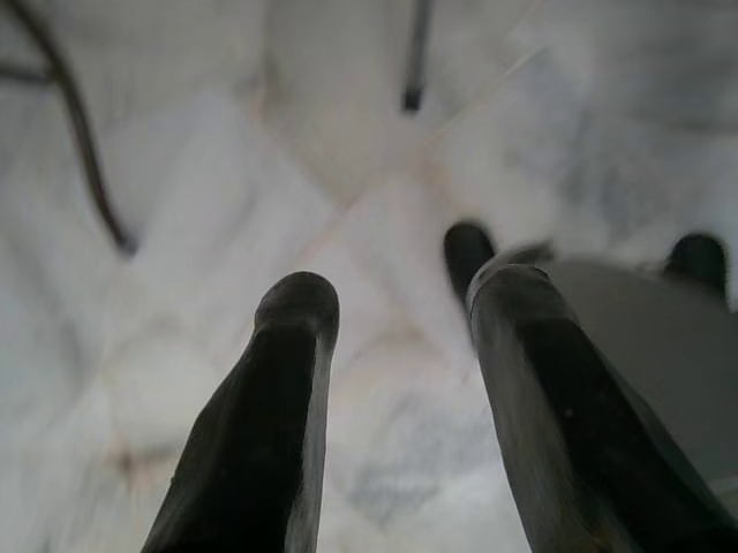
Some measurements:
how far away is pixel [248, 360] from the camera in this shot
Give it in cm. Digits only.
7.4
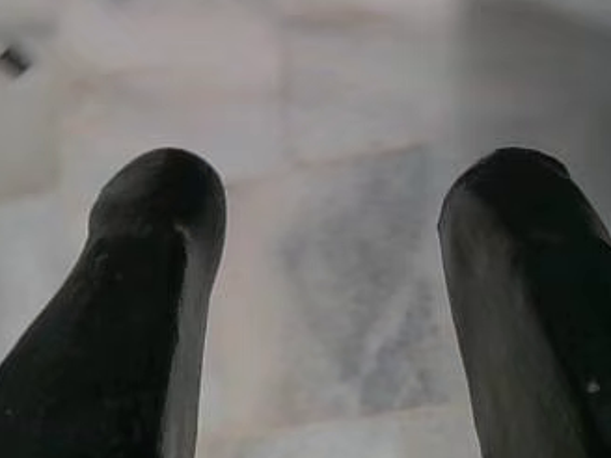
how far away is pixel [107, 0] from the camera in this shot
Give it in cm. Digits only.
81.9
